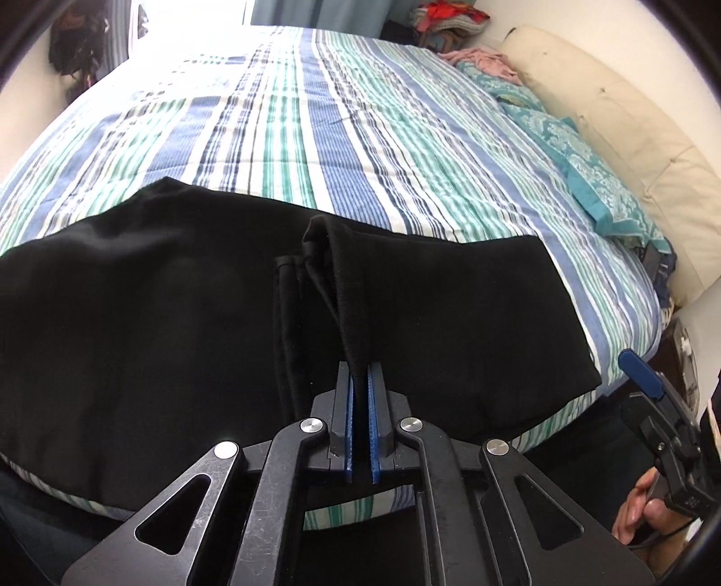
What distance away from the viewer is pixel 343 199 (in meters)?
0.26

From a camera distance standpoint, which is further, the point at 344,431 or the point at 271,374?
the point at 271,374

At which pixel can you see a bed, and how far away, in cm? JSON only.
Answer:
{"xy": [316, 135], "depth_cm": 32.6}

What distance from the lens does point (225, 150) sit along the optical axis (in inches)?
10.45

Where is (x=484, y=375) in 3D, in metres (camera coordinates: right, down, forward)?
(0.081, 0.049, 0.159)

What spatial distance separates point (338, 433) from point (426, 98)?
806mm

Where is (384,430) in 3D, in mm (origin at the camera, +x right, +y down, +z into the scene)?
(8, 40, 76)

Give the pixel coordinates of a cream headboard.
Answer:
(631, 113)

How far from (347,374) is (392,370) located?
1.61 inches

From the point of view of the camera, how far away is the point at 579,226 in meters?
0.45

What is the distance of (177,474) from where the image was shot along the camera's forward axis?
3.95 inches

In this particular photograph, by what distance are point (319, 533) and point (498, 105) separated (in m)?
1.18

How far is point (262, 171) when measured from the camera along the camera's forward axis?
259mm

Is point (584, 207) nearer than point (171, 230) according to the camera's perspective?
No

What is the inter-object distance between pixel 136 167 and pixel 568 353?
48.9cm

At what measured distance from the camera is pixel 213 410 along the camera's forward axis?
0.430 ft

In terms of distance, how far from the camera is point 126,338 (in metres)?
0.13

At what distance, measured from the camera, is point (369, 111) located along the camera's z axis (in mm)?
431

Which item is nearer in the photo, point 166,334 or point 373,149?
point 166,334
